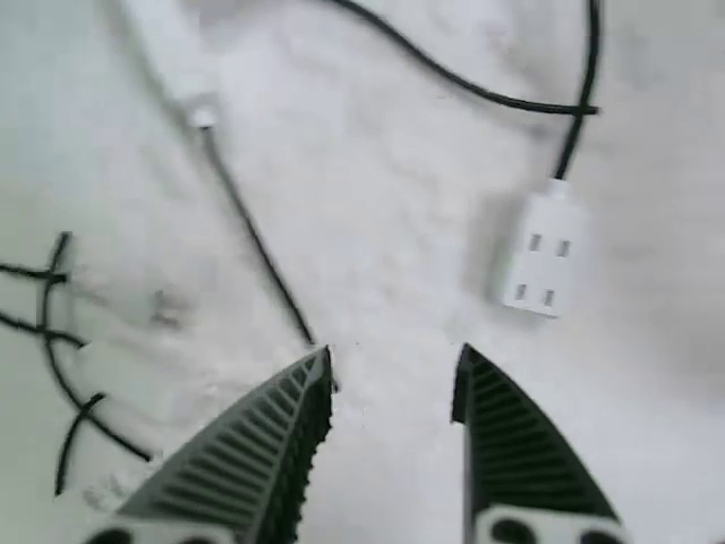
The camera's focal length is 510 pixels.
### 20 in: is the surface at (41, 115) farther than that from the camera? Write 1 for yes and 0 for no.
0

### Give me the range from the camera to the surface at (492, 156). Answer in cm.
about 21.3 cm

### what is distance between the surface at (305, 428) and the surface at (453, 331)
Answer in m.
about 0.147 m

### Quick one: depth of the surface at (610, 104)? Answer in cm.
about 20.5 cm

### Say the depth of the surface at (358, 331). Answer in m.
about 0.245 m

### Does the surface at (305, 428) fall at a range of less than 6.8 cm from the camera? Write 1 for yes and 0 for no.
0

